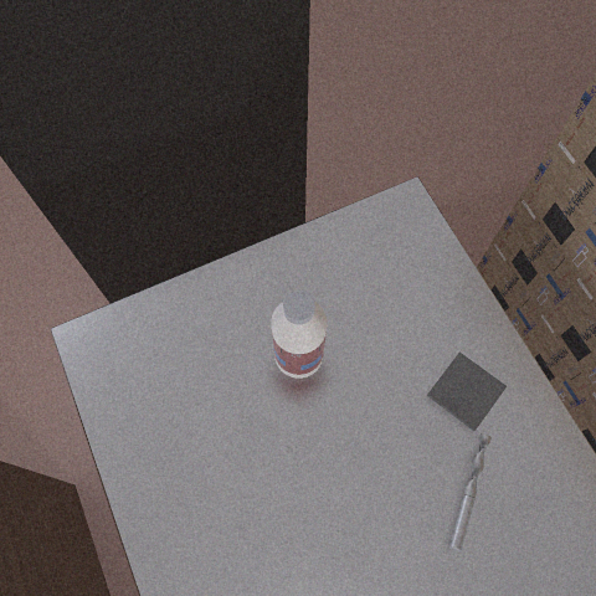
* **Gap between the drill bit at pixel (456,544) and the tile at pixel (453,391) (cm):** 0.6 centimeters
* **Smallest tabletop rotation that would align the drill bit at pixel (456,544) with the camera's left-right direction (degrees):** 69°
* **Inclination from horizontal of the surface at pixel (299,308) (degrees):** 0°
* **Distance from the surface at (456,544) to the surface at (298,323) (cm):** 28.6 centimeters
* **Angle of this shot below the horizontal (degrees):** 68°
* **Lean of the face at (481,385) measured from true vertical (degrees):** 90°
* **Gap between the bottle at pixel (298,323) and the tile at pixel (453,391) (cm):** 12.5 centimeters
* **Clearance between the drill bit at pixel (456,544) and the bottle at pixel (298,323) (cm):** 19.3 centimeters
